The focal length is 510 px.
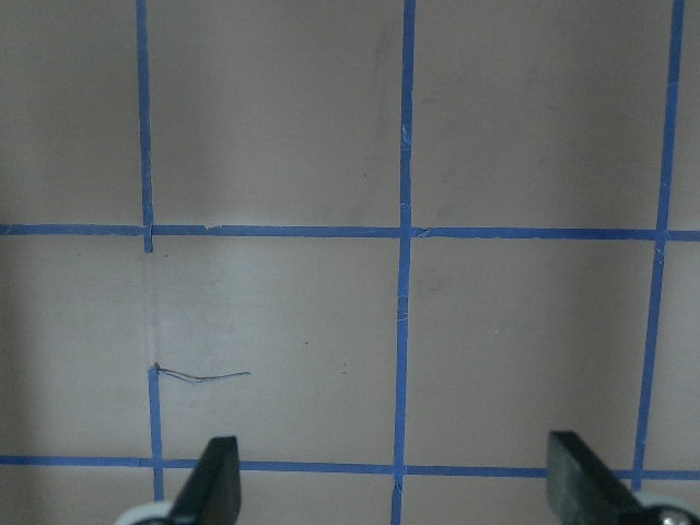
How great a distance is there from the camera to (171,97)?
0.463 metres

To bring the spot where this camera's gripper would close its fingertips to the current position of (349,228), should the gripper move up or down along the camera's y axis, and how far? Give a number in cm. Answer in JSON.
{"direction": "up", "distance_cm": 9.1}

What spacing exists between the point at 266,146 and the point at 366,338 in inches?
8.05

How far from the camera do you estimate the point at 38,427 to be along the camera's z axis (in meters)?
0.509

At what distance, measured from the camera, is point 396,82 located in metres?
0.456

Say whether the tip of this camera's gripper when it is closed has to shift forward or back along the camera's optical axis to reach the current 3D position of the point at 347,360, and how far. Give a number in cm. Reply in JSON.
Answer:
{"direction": "forward", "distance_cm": 33.4}

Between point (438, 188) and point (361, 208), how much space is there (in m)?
0.073

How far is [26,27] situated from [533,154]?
47.5cm

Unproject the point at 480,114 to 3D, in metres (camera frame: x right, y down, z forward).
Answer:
(0.117, -0.135, 0.459)

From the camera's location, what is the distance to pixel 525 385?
0.493m

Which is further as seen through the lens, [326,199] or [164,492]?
[164,492]

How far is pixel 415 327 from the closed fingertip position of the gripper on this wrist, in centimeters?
33.1

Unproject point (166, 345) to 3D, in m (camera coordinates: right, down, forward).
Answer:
(-0.180, 0.079, 0.495)

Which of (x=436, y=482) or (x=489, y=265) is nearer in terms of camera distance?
(x=489, y=265)

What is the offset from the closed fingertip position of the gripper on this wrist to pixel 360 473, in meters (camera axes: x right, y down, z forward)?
(-0.003, 0.152, 0.349)

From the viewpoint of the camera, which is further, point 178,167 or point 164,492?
point 164,492

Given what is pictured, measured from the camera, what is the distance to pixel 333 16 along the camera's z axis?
0.450 metres

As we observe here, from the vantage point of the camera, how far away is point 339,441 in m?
0.506

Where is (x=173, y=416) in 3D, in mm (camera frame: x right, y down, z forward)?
(-177, 152, 505)

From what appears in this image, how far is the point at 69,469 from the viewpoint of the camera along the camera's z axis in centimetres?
51.5

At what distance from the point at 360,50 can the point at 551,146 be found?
7.60 inches

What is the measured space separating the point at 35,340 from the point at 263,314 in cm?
22.7

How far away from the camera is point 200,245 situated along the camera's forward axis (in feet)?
1.579

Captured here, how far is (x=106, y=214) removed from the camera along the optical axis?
0.480 m

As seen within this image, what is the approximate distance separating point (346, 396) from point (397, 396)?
50mm
